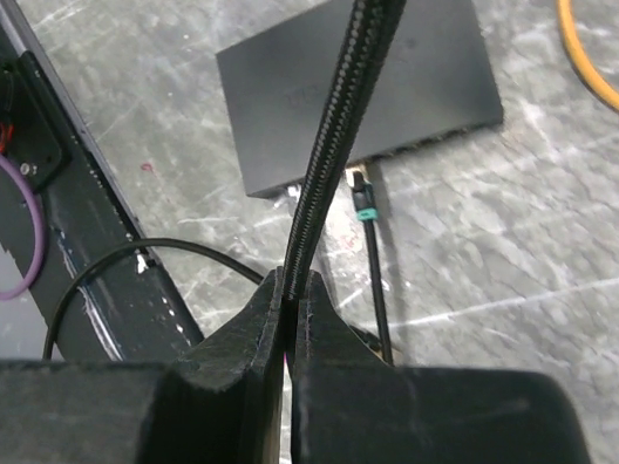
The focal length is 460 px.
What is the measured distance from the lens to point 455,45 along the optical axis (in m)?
0.246

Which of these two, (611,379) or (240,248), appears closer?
(611,379)

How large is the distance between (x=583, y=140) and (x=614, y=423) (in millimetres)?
151

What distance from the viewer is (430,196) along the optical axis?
276 millimetres

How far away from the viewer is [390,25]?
0.064 m

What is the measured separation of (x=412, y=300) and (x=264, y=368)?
22.0 cm

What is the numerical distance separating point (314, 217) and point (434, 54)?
0.193 metres

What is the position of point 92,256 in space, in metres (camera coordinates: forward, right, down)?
(0.378, -0.178, 0.020)

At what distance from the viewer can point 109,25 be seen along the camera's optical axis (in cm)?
37.4

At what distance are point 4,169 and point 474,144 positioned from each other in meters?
0.395

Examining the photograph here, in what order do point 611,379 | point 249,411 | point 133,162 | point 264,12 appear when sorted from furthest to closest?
point 133,162, point 264,12, point 611,379, point 249,411

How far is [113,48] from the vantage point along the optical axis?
1.222ft

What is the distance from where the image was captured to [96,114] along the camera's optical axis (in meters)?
0.380

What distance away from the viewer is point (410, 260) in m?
0.281

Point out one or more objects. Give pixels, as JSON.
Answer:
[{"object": "cable", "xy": [337, 111]}]

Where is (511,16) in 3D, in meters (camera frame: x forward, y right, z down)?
(0.258, 0.115, -0.122)

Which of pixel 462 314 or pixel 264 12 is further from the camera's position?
pixel 264 12

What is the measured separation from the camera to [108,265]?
0.371 metres
